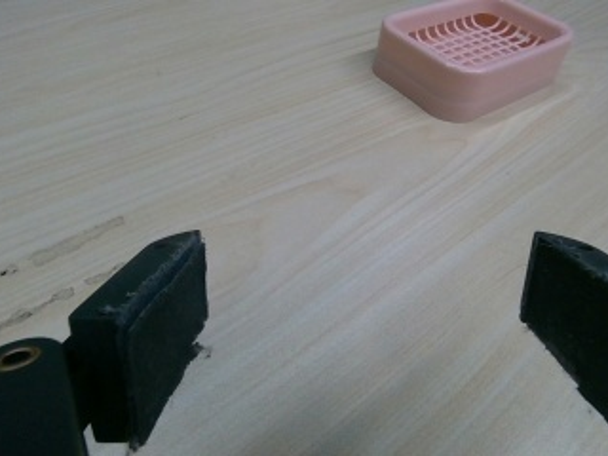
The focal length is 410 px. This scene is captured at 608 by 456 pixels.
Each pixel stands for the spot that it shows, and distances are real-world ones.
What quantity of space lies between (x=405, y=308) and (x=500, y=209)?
82 mm

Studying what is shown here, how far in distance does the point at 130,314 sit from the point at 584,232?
0.216 meters

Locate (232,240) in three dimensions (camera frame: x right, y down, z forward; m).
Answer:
(-0.032, 0.006, 0.190)

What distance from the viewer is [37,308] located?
0.166m

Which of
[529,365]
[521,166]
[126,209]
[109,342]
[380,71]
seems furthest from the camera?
[380,71]

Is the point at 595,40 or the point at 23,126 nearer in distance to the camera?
the point at 23,126

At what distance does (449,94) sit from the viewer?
0.795 ft

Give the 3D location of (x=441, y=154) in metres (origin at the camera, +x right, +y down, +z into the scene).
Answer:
(0.079, -0.042, 0.233)

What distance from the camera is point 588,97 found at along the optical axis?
278 millimetres

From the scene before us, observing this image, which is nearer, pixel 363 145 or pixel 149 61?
pixel 363 145

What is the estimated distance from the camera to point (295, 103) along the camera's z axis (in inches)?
10.17

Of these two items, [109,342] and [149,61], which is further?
[149,61]

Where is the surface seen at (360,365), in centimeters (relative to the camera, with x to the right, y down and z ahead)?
(2.1, 5.2, 15.5)

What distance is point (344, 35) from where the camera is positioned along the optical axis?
0.317 meters

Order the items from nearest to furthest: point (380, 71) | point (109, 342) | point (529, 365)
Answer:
point (109, 342) → point (529, 365) → point (380, 71)

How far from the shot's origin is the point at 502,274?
0.599 ft

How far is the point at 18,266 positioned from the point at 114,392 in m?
0.145

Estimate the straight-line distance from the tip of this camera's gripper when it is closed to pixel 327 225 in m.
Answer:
0.086

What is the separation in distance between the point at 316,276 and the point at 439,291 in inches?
2.13

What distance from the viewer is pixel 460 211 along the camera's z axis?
0.206 m

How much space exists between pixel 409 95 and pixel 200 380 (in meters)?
0.210

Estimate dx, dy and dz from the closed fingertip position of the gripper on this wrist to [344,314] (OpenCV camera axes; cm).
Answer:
(0.0, 2.8, 5.6)

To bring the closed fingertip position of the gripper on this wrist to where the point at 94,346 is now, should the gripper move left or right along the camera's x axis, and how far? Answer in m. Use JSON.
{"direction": "left", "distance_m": 0.048}

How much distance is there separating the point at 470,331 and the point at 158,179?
163 millimetres

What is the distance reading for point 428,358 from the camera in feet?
0.517

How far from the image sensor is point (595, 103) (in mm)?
274

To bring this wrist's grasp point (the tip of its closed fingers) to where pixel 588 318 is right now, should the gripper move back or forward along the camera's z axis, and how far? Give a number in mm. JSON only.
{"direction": "back", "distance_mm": 37}
